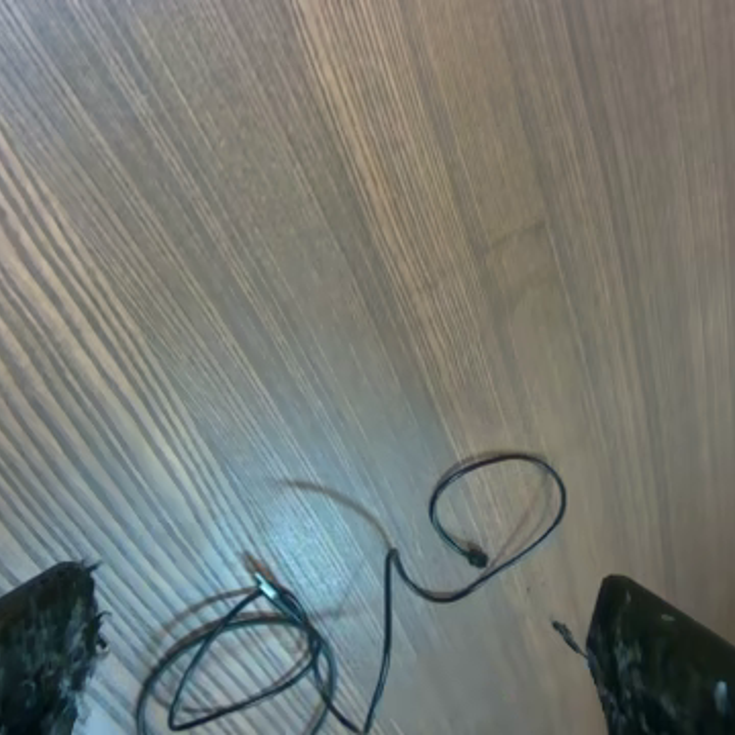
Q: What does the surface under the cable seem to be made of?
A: It seems to be wood, or something with a wood-look finish.
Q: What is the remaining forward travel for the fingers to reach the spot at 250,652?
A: about 202 mm
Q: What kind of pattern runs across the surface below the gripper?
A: It has a streaky grain pattern of light and dark lines.
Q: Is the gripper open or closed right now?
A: The gripper is open, with its two fingers far apart.
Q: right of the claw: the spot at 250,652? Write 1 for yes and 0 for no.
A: 0
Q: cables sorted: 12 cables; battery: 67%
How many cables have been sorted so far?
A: So far, 12 cables have been sorted.
